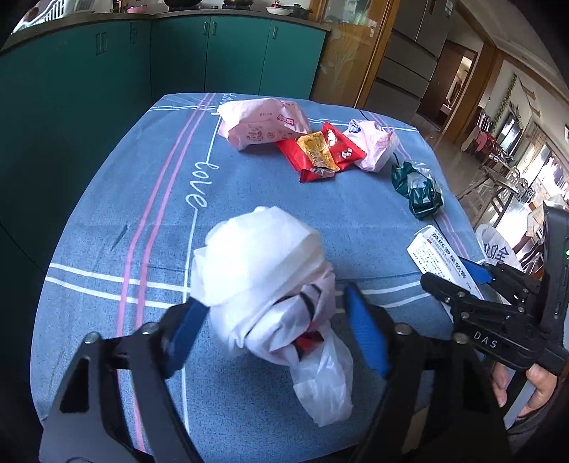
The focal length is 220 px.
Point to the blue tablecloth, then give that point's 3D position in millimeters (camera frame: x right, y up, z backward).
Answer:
(106, 213), at (-154, 14, -155)

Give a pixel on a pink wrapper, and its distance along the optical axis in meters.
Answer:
(259, 121), 0.216 meters

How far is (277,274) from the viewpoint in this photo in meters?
0.092

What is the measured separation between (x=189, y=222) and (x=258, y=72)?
1650mm

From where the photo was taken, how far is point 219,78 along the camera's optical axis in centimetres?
131.3

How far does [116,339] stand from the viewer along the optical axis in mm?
64

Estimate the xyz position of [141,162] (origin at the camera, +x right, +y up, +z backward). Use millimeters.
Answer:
(-151, 75, -205)

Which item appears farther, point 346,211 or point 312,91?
point 312,91

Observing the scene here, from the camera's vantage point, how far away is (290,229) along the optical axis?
0.105 m

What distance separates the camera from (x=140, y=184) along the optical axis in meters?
0.184

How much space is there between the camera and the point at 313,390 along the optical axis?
0.084m

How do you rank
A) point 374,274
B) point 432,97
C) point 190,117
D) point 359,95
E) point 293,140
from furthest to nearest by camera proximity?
point 432,97
point 359,95
point 190,117
point 293,140
point 374,274

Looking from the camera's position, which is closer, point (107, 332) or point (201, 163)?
point (107, 332)

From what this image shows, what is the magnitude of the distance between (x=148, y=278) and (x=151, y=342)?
8.1 centimetres

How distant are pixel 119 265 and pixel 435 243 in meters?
0.272

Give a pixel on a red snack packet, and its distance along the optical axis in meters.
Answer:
(320,150), 0.243 meters

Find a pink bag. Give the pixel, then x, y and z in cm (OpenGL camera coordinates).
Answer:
(372, 142), at (11.2, 10.0, -22.0)

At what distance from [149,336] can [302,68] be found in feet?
6.039

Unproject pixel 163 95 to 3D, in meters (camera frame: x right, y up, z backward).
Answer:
(-0.859, 1.020, -1.280)

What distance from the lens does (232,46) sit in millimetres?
1117

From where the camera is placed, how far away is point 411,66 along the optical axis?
46.95 inches

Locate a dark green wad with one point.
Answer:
(420, 192)
